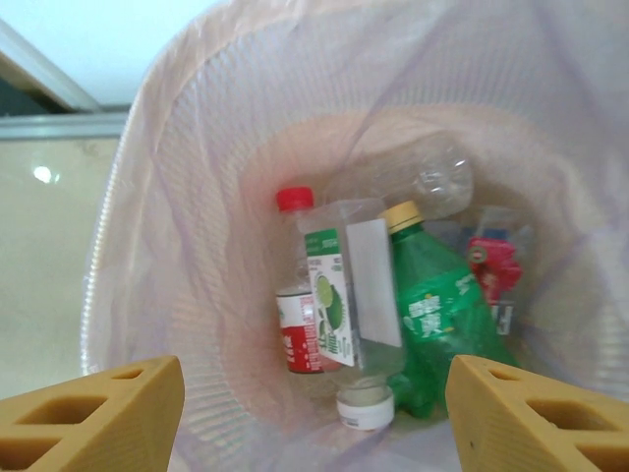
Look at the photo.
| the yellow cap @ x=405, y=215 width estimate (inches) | 0.7 |
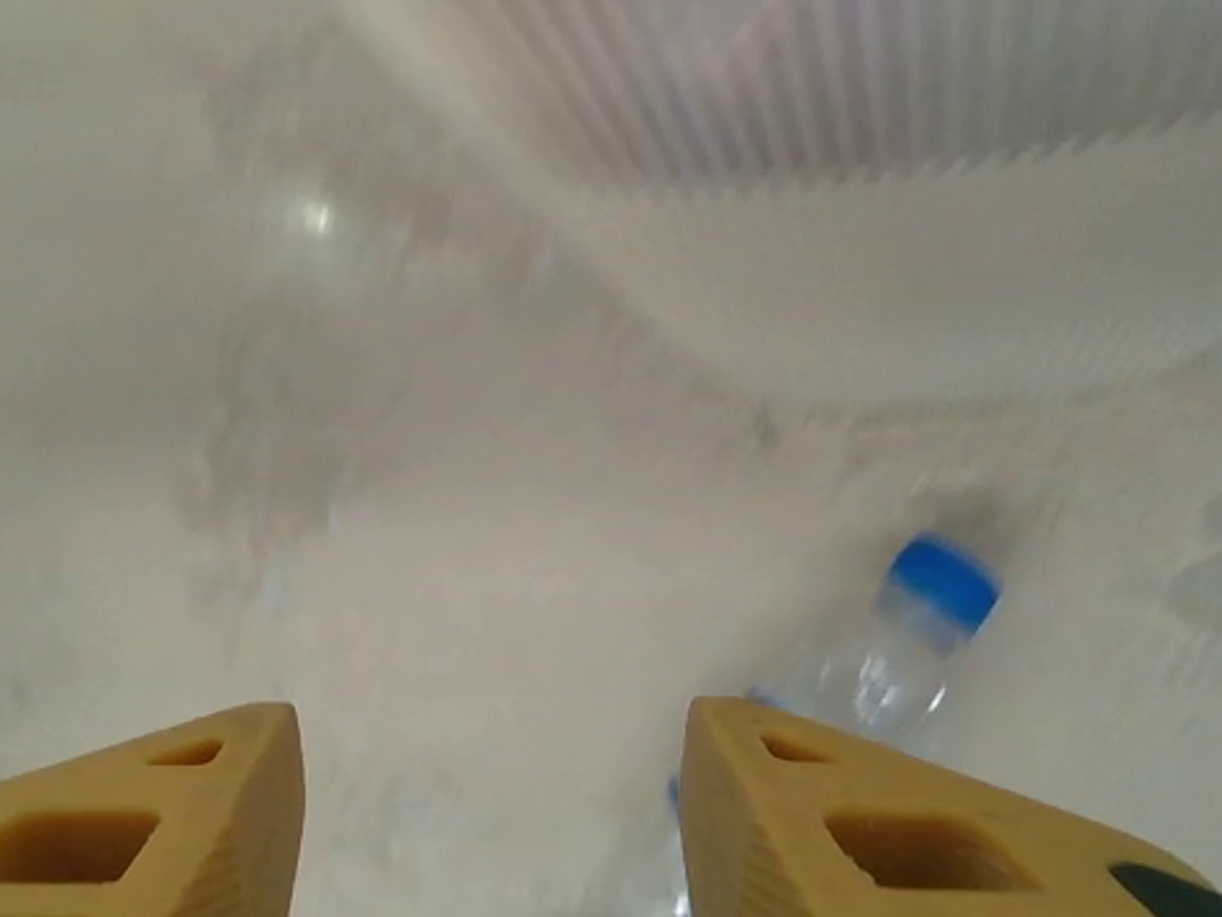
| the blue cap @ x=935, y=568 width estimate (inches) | 0.8 |
